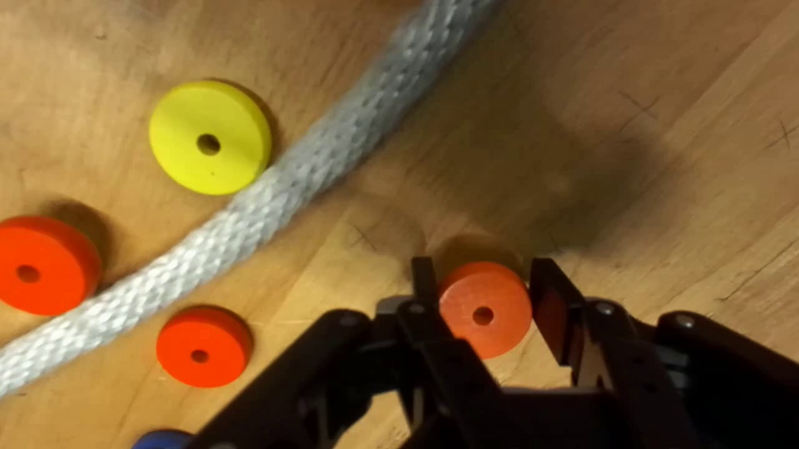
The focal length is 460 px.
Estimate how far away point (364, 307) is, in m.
0.189
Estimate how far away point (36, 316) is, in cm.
18.8
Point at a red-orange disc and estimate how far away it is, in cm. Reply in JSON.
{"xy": [47, 290], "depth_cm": 15.8}
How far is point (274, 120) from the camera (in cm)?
15.2
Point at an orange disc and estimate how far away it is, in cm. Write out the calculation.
Pixel: (461, 309)
Opposite edges: (452, 271), (521, 340)
Span in pixels = sqrt((521 - 452)^2 + (340 - 271)^2) = 98 px
Actual span ≈ 3.7 cm
Distance = focal length * actual span / span in pixels = 460 * 3.7 / 98 = 17.4 cm
